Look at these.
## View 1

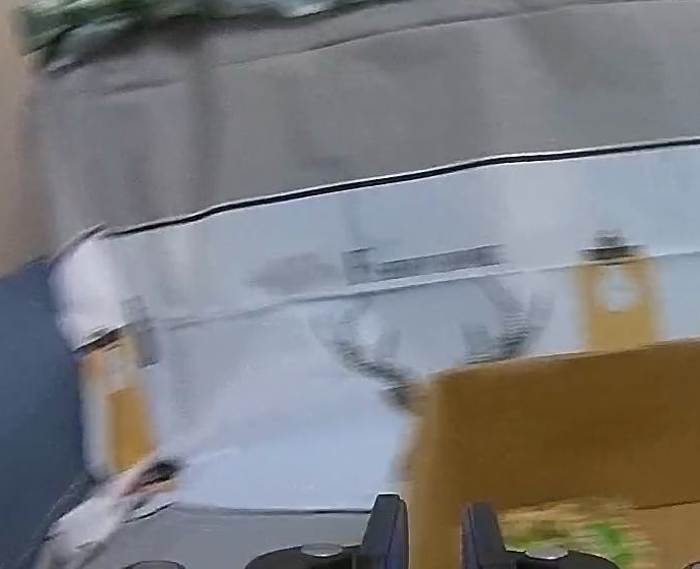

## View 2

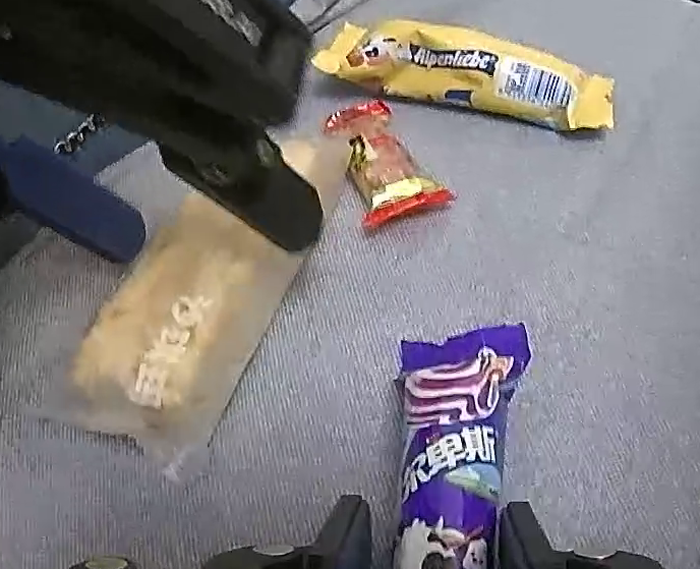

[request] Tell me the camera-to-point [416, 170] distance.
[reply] 27.2 cm.
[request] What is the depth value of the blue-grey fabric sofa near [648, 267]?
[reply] 23.3 cm.
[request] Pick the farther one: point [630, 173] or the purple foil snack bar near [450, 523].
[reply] Point [630, 173].
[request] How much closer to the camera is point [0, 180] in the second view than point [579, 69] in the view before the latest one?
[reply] 41.3 cm.
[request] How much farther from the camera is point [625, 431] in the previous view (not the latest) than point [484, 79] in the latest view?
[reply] 10.0 cm.
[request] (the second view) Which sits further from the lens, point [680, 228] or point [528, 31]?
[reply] Point [528, 31].
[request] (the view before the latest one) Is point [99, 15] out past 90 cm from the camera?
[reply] No.
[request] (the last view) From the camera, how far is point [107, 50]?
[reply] 11.5 cm.
